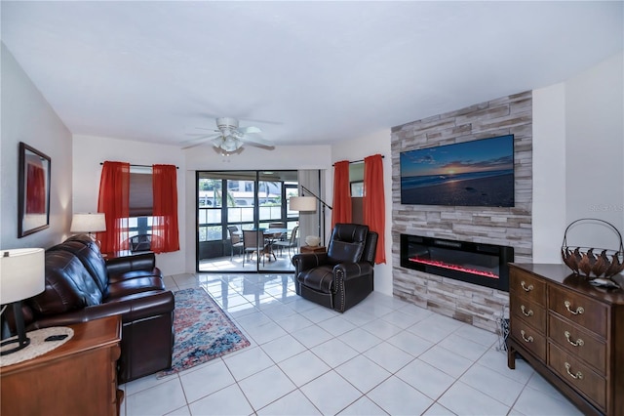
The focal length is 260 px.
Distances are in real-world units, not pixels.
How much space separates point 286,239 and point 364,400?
12.9ft

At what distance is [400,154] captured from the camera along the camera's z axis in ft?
12.4

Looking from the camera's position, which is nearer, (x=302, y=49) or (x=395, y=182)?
(x=302, y=49)

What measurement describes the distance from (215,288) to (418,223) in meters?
3.39

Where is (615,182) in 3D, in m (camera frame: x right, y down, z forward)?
(2.40, -0.20, 2.04)

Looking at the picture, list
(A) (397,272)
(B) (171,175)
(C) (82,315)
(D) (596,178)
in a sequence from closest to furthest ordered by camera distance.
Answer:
(C) (82,315) → (D) (596,178) → (A) (397,272) → (B) (171,175)

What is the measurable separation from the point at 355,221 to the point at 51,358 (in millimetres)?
3908

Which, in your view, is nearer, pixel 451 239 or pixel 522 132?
pixel 522 132

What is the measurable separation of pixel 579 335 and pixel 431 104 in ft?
7.95

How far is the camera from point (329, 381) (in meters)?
2.11

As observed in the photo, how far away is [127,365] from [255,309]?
1.68 metres

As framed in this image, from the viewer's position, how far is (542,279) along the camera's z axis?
6.36ft

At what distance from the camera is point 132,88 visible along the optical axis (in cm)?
252

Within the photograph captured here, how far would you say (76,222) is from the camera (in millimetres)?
3471

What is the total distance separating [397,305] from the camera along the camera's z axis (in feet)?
12.0

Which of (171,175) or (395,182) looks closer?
(395,182)

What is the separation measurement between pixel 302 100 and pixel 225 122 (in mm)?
932

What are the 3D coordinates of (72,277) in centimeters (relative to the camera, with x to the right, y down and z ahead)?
(-186, 54, 201)

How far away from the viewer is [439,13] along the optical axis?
1.54 metres

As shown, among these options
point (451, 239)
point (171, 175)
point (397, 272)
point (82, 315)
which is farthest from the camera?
point (171, 175)

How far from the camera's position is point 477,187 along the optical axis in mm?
2984

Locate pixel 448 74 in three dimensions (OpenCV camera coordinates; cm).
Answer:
(121, -118, 229)

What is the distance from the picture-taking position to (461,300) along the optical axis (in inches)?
124
